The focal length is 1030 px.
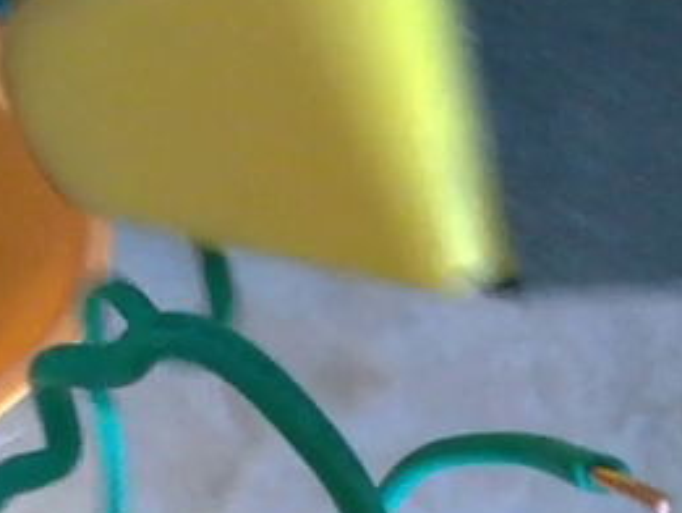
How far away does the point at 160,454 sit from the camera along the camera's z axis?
270mm

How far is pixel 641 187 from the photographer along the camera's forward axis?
2.81 inches

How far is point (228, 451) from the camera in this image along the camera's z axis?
0.283 m

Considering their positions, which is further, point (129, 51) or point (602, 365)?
point (602, 365)

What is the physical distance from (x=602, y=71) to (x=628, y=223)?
11 millimetres

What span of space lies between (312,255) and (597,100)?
22mm

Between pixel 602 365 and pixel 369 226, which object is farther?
pixel 602 365

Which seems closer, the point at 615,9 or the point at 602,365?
the point at 615,9

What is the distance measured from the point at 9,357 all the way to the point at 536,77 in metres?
0.162

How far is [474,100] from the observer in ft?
0.220

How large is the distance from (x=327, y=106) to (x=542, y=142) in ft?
0.047

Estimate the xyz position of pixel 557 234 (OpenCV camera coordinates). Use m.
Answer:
(0.015, -0.001, 0.072)

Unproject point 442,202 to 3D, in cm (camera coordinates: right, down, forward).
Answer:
(0.7, -0.3, 6.9)

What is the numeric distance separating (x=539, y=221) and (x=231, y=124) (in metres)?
0.022

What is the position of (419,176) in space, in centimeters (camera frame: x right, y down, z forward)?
(0.5, -0.5, 6.9)

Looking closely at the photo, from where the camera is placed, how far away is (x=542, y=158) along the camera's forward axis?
0.069 metres

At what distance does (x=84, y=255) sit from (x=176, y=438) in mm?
86

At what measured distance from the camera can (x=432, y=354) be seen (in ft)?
1.161

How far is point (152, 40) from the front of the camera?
73mm

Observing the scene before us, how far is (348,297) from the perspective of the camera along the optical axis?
0.344m

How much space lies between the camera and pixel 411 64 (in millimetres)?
65
